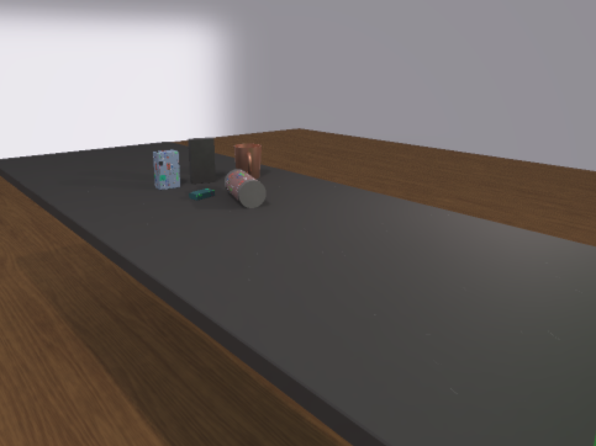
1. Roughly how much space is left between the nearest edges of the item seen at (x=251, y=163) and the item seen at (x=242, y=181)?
About 73 mm.
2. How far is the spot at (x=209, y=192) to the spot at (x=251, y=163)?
About 192 mm.
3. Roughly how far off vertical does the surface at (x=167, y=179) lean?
About 0 degrees.
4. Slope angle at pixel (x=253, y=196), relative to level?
About 90 degrees.
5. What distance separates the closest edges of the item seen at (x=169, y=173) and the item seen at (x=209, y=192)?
About 108 mm.
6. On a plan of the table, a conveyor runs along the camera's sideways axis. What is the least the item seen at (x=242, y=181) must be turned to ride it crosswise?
About 23 degrees.
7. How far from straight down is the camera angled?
About 72 degrees.
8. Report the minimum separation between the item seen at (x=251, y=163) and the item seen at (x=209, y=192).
About 164 mm.
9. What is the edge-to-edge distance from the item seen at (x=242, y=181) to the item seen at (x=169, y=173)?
About 126 mm.
